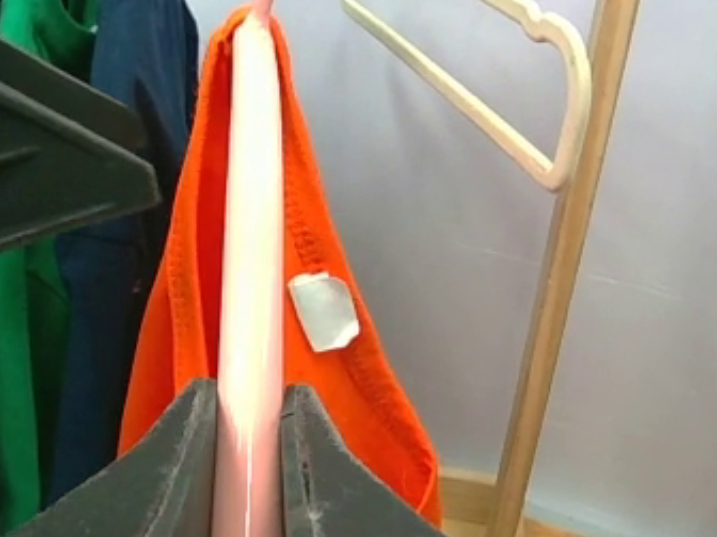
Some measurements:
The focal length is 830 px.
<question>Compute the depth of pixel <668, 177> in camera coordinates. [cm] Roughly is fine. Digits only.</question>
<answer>65</answer>
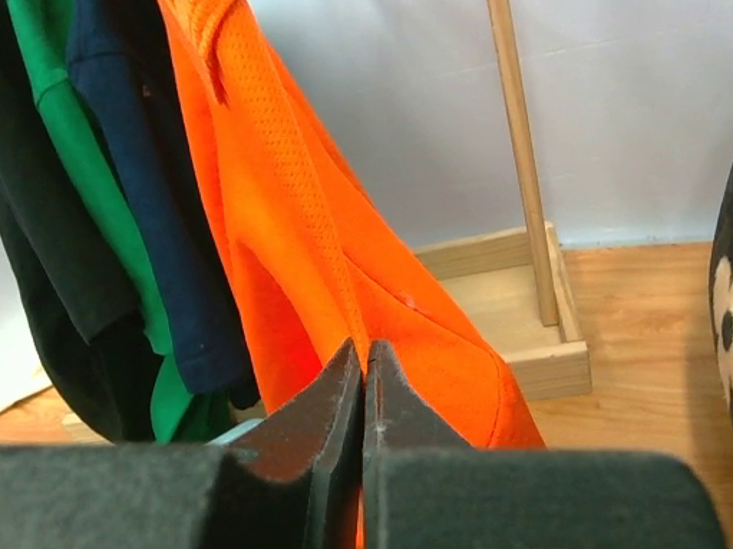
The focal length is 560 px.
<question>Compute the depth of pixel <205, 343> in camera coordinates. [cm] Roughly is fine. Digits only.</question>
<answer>34</answer>
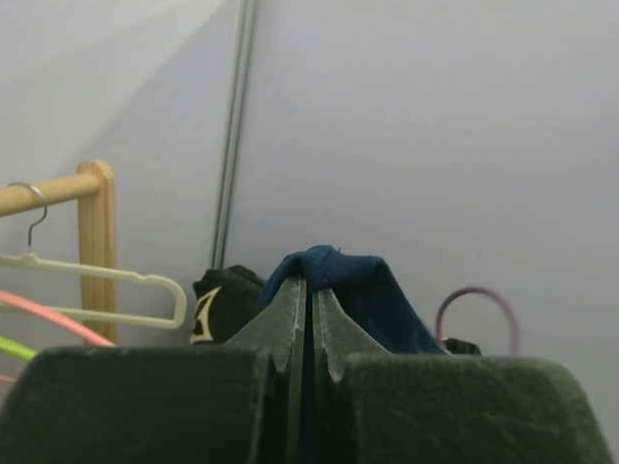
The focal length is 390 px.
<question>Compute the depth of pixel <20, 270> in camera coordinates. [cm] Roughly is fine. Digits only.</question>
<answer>60</answer>
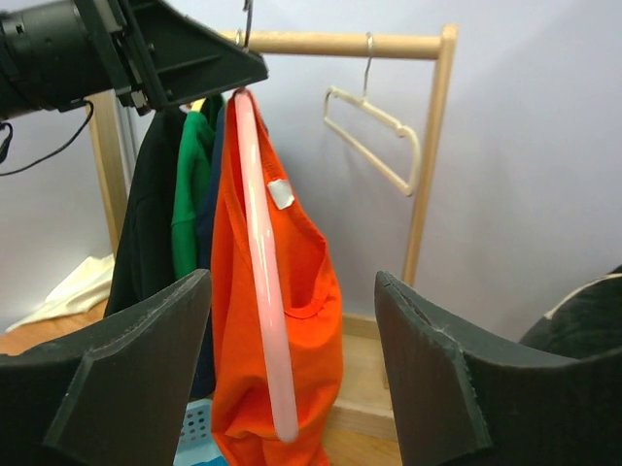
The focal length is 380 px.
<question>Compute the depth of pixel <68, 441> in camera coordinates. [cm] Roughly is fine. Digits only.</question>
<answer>6</answer>
